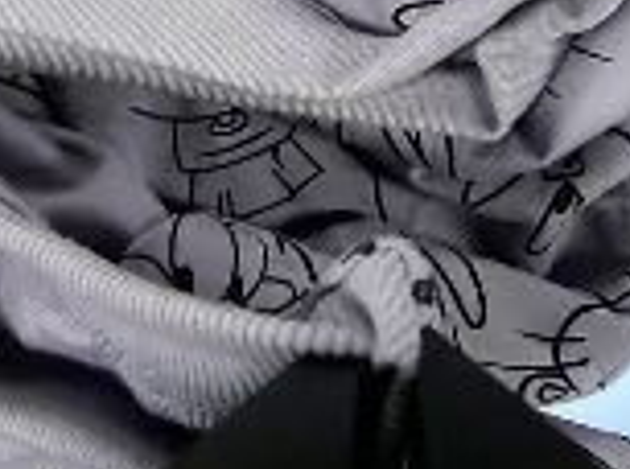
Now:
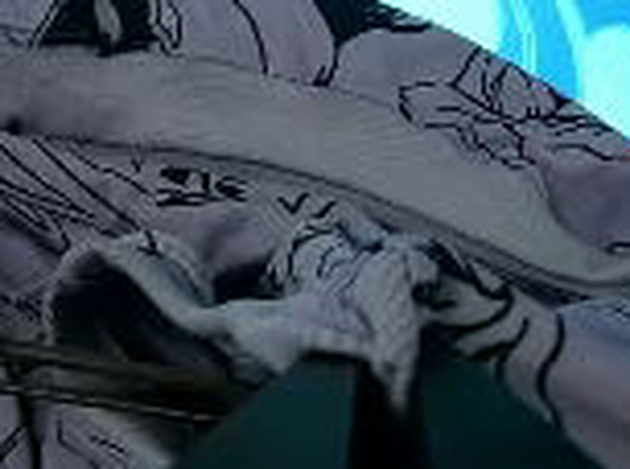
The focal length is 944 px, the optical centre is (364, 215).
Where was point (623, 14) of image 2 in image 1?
out of view
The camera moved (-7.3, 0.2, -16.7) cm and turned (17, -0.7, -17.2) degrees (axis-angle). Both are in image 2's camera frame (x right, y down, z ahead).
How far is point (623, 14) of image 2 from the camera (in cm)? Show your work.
In image 1: out of view, so can't triangulate
Depth ~ 55.1 cm
